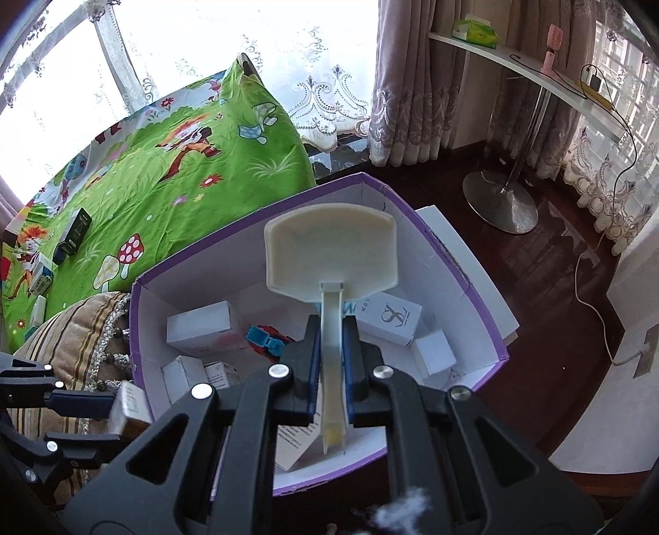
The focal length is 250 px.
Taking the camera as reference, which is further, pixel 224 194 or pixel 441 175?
pixel 441 175

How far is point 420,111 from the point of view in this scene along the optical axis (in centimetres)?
83.4

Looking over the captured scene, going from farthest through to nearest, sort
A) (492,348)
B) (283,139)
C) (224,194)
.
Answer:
(283,139) > (224,194) > (492,348)

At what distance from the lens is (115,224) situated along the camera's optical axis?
29.9 centimetres

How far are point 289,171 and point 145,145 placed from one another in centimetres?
46.9

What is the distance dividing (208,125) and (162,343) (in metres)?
0.43

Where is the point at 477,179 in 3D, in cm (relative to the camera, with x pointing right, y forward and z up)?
(73.4, 110.7, 39.2)

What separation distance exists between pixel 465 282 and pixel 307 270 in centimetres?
14.5

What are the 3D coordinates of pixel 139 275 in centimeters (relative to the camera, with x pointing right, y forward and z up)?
(-23.7, 24.2, -2.4)

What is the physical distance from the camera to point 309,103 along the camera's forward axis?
86.6 centimetres

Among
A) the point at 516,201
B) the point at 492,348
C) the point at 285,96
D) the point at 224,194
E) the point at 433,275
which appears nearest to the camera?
the point at 492,348

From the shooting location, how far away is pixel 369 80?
2.868 feet

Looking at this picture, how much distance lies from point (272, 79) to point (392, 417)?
94.6cm

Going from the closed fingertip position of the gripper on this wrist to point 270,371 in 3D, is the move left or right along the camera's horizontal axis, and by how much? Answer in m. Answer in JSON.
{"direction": "left", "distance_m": 0.023}

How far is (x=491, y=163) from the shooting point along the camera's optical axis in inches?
47.62

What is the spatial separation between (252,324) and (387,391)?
0.872ft

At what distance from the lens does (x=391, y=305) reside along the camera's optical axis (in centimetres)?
27.1

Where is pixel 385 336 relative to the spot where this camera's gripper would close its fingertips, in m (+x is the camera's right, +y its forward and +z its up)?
(0.057, 0.143, -0.054)

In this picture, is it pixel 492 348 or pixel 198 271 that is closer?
pixel 492 348

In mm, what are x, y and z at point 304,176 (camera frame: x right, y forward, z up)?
(-36, 299, 97)

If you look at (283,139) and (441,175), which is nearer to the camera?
(283,139)

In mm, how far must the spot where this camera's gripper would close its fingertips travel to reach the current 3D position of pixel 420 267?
159

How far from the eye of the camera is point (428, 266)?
24.5cm

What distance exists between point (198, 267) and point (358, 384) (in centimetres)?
25.0

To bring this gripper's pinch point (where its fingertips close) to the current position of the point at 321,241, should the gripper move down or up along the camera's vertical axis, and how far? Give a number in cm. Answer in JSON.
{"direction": "up", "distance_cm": 4.3}

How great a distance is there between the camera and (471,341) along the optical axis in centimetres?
20.0

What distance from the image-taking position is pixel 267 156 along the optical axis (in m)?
0.32
